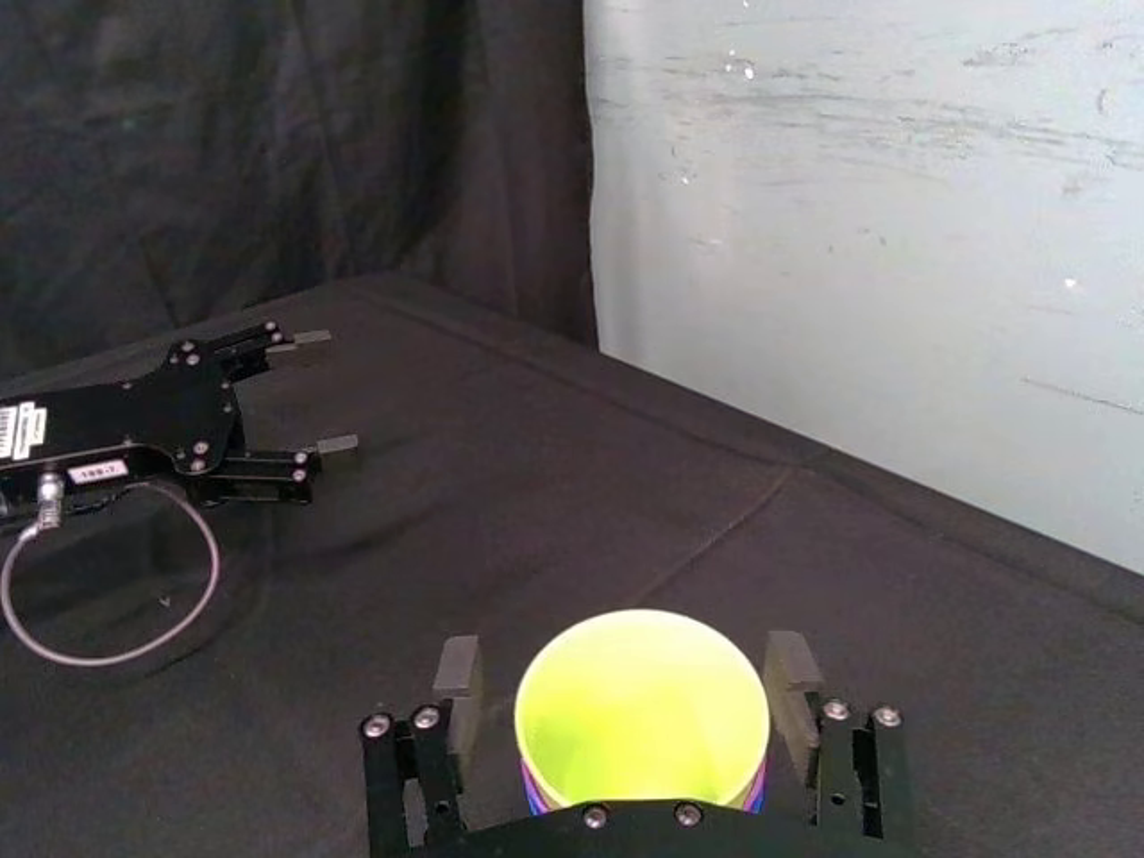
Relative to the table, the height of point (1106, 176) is 12.3 centimeters.
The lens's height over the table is 25.9 centimeters.
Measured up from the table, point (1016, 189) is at 10.7 centimeters.
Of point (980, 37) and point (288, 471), point (288, 471) is lower.
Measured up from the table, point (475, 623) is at 0.0 centimeters.
